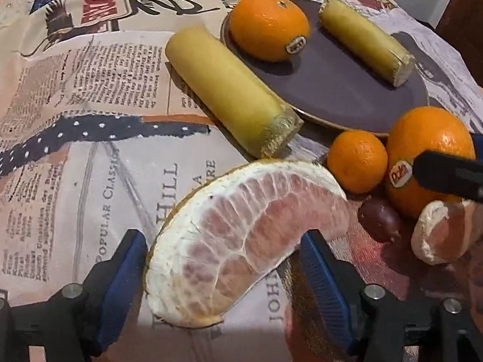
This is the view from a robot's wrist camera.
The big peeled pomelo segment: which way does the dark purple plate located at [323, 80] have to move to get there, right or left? Left
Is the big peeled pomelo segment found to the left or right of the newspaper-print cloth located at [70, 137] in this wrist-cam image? Right
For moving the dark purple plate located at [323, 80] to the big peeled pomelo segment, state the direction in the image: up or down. Down
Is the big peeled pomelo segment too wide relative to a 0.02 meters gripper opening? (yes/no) Yes
